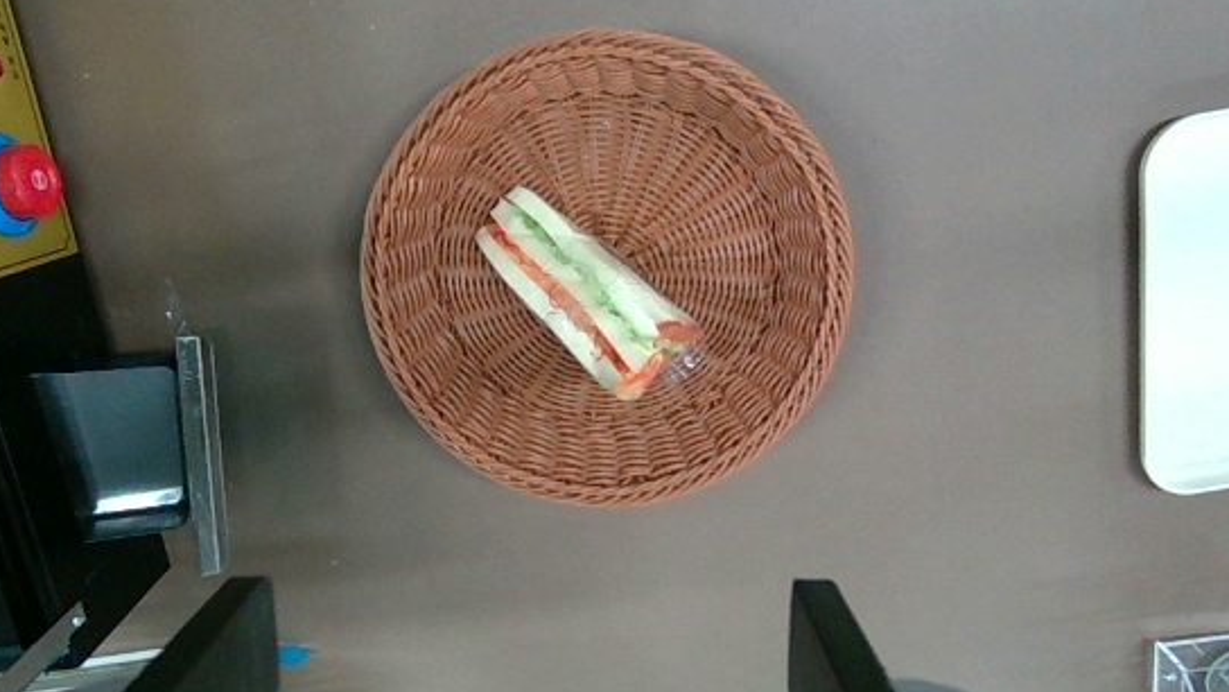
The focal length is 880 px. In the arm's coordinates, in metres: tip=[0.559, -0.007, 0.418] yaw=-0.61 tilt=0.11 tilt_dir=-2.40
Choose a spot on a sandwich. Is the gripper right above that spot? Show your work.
Sandwich: pixel (588, 295)
Going straight down, the gripper lands at: (593, 238)
Gap right in the picture ≈ -0.003 m
Gap up in the picture ≈ -0.025 m
Picture right, in the arm's axes = (cos(yaw), sin(yaw)) = (cos(-0.61), sin(-0.61)) = (0.820, -0.573)
Picture up, in the arm's axes = (-sin(yaw), cos(yaw)) = (0.573, 0.820)
Move = gap right × picture right + gap up × picture up = -0.003 × (0.820, -0.573) + (-0.025) × (0.573, 0.820) = (-0.017, -0.019) m
Goal = tip + move = (0.559, -0.007) + (-0.017, -0.019) = (0.542, -0.026) m
Length of the move = √((-0.017)² + (-0.019)²) = 0.025 m
Lined up (within 0.02 m)? 0.025 ≥ 0.02, so no
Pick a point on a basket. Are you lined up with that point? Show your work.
Basket: pixel (780, 369)
Going straight down, the gripper lands at: (593, 238)
Gap right in the picture ≈ 0.115 m
Gap up in the picture ≈ -0.089 m
Picture right, in the arm's axes = (cos(yaw), sin(yaw)) = (cos(-0.61), sin(-0.61)) = (0.820, -0.573)
Picture up, in the arm's axes = (-sin(yaw), cos(yaw)) = (0.573, 0.820)
Move = gap right × picture right + gap up × picture up = 0.115 × (0.820, -0.573) + (-0.089) × (0.573, 0.820) = (0.043, -0.139) m
Goal = tip + move = (0.559, -0.007) + (0.043, -0.139) = (0.602, -0.146) m
Length of the move = √(0.043² + (-0.139)²) = 0.145 m
Lined up (within 0.02 m)? 0.145 ≥ 0.02, so no
